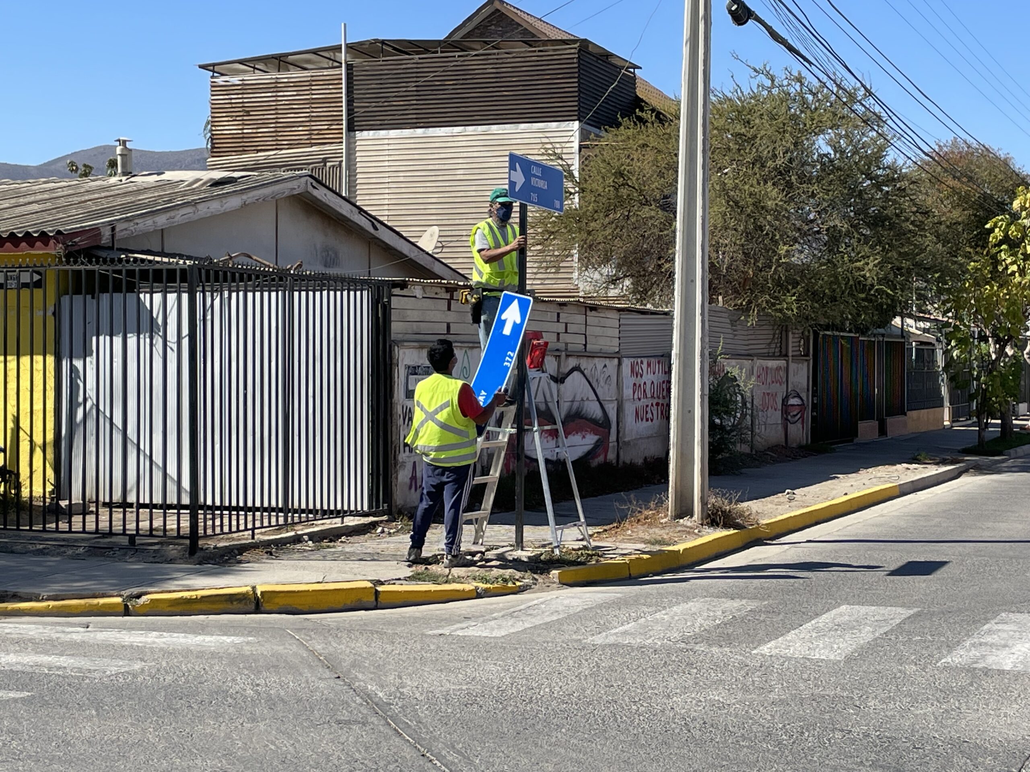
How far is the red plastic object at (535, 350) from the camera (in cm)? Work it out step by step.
Edge pixels: (538, 331), (535, 370)
True size ≈ 32.5 cm
Size in the image = √((538 − 535)² + (370 − 331)²) = 39 px
Focal length ≈ 1180 px
Distance from the camera = focal length × true size / size in the image = 1180 × 32.5 / 39 = 983.3 cm
